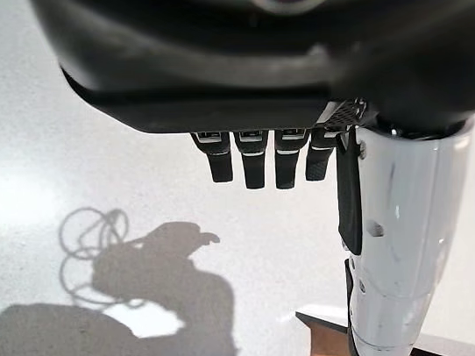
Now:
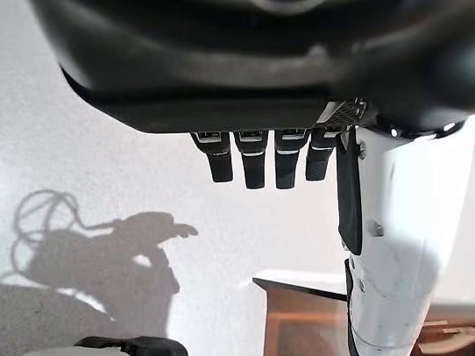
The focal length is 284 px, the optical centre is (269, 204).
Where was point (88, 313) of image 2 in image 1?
[130, 337]
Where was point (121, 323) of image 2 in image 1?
[160, 351]
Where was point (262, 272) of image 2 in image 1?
[306, 306]
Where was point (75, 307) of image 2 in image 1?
[118, 330]
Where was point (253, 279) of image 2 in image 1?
[296, 313]
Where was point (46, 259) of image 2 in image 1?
[95, 279]
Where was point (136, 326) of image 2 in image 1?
out of view
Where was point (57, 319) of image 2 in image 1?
[100, 341]
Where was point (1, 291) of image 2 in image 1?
[52, 308]
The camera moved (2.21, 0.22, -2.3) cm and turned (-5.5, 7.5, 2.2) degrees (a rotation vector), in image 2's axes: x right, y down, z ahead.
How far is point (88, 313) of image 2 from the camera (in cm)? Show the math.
Match in image 1: (130, 337)
Lens distortion: small
Without the rotation = (130, 337) rotated by (5.5, -7.5, -2.2) degrees = (93, 320)
Shift in y = 320 - 313 = 7 px, too small to triangulate
Depth ≈ 47.5 cm
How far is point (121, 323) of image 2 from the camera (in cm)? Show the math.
Match in image 1: (160, 351)
Lens distortion: small
Without the rotation = (160, 351) rotated by (5.5, -7.5, -2.2) degrees = (127, 330)
Shift in y = 330 - 323 = 7 px, too small to triangulate
Depth ≈ 49.2 cm
